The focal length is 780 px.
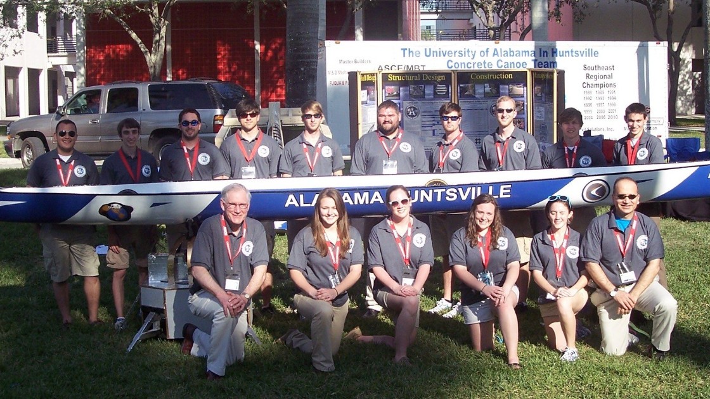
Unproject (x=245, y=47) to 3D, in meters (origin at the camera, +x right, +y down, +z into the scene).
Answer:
(-3.74, -5.19, 26.80)

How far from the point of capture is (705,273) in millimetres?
7625

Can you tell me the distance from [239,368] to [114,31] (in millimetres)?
23906

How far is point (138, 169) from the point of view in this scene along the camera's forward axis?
6395 millimetres

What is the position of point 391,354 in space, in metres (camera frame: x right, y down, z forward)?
(0.26, 1.10, 5.54)

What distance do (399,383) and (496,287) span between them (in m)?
0.95

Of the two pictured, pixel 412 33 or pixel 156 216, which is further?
pixel 412 33

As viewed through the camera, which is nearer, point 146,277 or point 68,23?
point 146,277

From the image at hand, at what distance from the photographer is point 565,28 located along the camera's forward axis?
3538cm

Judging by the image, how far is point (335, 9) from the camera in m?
26.5

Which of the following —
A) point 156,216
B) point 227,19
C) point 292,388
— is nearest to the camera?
point 292,388

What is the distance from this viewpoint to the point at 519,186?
21.1 ft

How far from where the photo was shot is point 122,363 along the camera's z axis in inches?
215

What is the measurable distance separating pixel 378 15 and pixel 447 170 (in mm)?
21878

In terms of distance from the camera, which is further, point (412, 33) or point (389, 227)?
point (412, 33)

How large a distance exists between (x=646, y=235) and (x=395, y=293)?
1790mm

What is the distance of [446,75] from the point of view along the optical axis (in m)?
10.8

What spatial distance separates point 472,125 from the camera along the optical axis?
11.1m

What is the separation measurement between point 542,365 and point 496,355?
0.36 m

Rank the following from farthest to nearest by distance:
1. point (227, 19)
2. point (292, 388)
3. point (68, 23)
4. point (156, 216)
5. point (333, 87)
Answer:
point (68, 23) > point (227, 19) > point (333, 87) > point (156, 216) > point (292, 388)

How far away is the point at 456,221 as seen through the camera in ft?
22.6

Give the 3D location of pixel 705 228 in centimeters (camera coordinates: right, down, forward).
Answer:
(438, 36, 979)

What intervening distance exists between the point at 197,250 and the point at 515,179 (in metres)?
2.68
